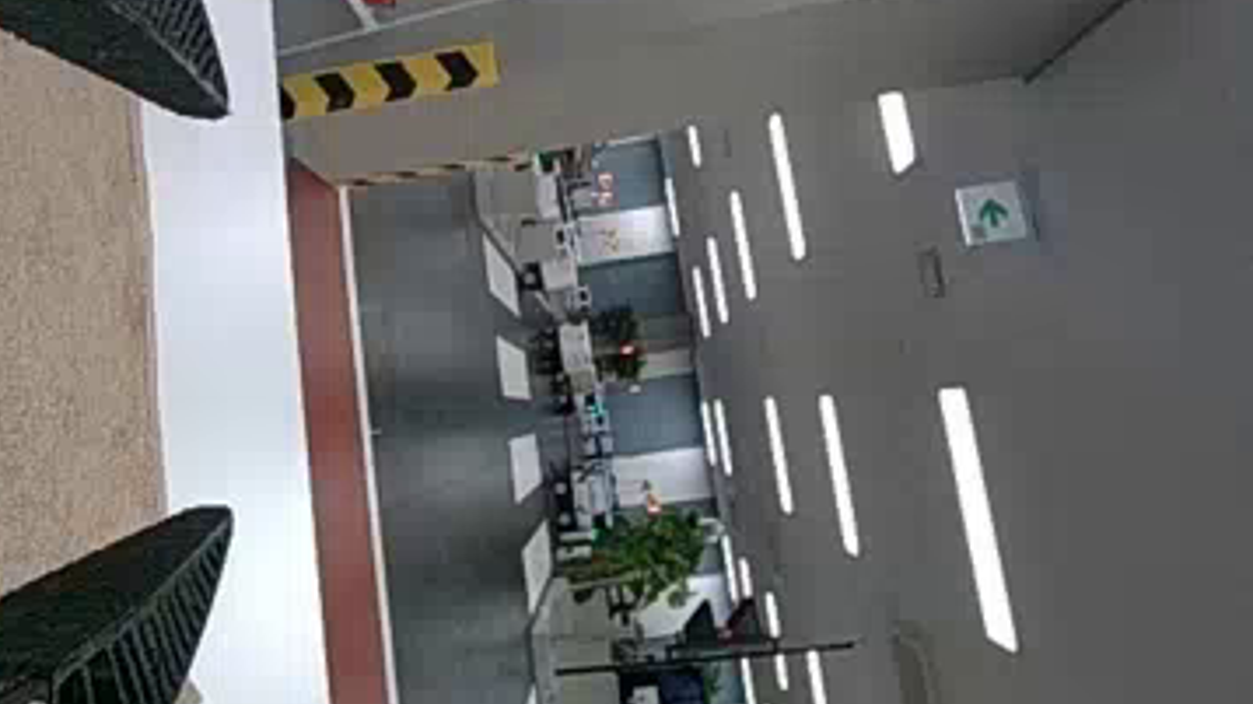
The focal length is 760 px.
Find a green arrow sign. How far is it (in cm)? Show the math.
Pixel: (992, 215)
Opposite edges: (961, 217), (1023, 208)
Span in pixels = √((1023 − 961)² + (217 − 208)²) = 63 px
Real span ≈ 23.3 cm
Depth = focal length × real span / span in pixels = 760 × 23.3 / 63 = 281.1 cm
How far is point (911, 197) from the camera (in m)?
4.030
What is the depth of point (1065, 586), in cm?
304.7
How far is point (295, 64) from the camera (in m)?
2.276
